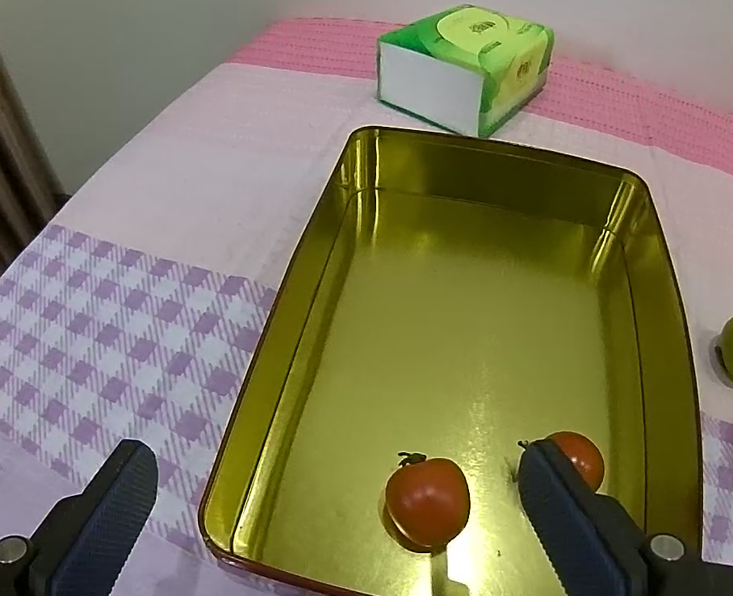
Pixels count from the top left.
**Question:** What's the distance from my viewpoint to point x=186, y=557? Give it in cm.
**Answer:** 17.8 cm

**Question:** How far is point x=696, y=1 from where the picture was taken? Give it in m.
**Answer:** 0.354 m

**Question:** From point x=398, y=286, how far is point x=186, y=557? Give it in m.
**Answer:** 0.170 m

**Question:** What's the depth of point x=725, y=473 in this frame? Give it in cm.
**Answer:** 19.2 cm

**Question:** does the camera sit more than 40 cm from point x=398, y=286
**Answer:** No

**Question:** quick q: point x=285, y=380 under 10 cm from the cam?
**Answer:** No

